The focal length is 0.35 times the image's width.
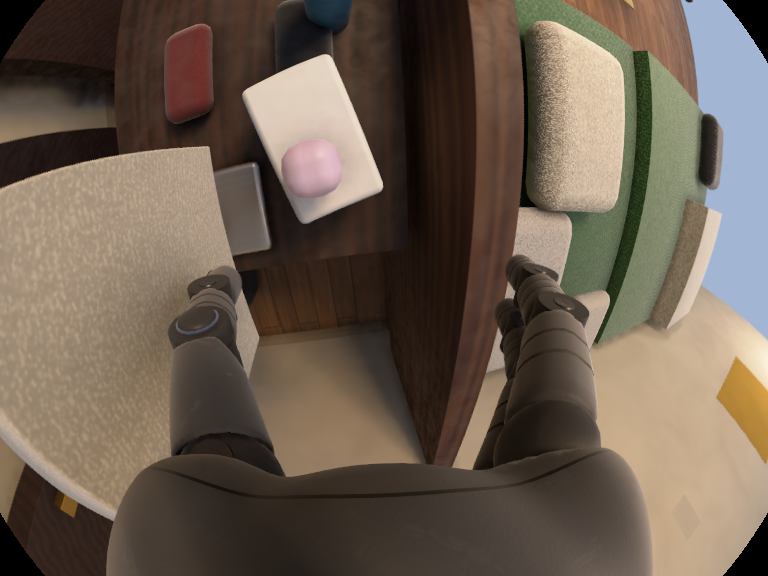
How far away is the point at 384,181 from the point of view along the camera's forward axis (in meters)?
0.443

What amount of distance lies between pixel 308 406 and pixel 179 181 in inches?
38.74

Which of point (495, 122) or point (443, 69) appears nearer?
point (495, 122)

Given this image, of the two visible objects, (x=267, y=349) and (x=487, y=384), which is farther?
(x=267, y=349)

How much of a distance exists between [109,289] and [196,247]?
0.090m

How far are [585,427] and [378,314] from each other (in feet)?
4.461

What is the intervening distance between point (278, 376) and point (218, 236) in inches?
40.98

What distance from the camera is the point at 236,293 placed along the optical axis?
0.135m

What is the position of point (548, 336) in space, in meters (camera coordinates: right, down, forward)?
(0.049, 0.014, 0.068)

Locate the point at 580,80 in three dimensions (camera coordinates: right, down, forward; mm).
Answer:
(480, -507, 386)

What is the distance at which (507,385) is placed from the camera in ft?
0.321

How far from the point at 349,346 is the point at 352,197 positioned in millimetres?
1010

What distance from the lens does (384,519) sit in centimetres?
2.1

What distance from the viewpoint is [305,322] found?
133.3 cm

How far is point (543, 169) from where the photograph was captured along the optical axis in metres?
0.533

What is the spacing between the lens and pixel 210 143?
34.4 cm

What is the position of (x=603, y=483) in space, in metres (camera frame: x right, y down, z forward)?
(0.033, 0.029, 0.022)

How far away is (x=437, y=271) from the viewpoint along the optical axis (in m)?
0.457

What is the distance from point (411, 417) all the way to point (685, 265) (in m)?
1.692

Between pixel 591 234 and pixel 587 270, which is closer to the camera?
pixel 591 234

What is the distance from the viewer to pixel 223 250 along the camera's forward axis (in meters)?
0.200

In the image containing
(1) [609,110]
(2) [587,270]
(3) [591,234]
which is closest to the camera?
(1) [609,110]

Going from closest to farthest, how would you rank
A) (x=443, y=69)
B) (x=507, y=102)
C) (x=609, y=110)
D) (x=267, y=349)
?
(x=507, y=102), (x=443, y=69), (x=609, y=110), (x=267, y=349)
